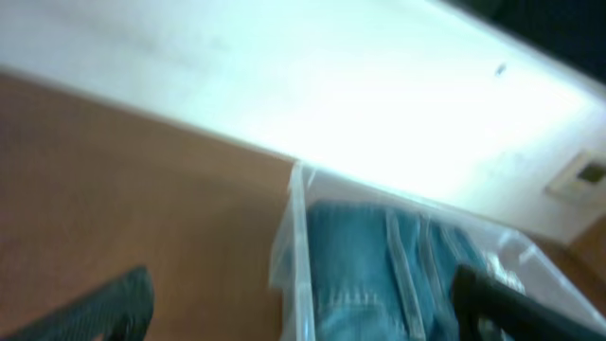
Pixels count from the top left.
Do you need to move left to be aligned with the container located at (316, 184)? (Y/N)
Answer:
N
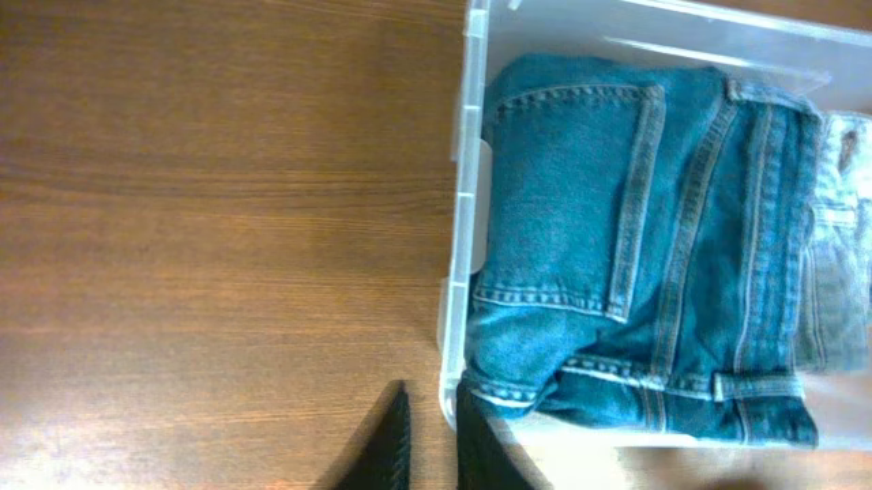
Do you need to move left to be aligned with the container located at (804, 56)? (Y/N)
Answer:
N
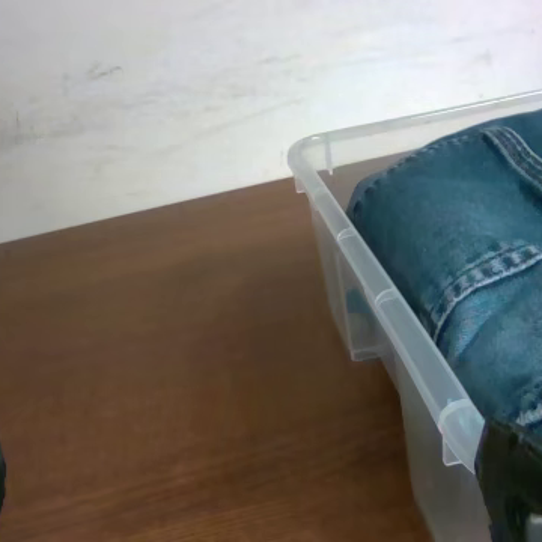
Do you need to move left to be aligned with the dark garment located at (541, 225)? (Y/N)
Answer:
N
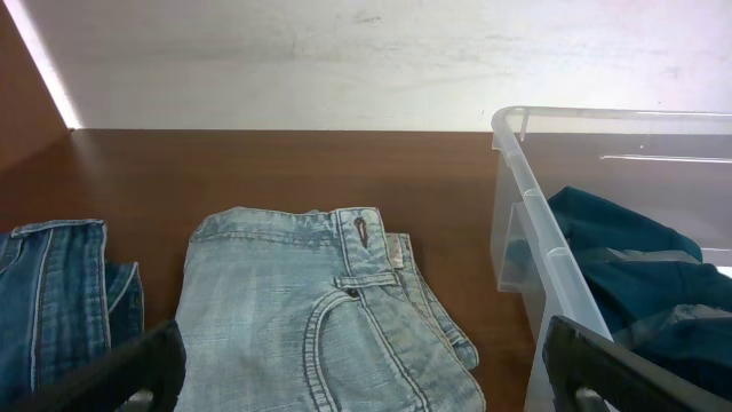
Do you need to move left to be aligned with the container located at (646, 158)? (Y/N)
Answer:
N
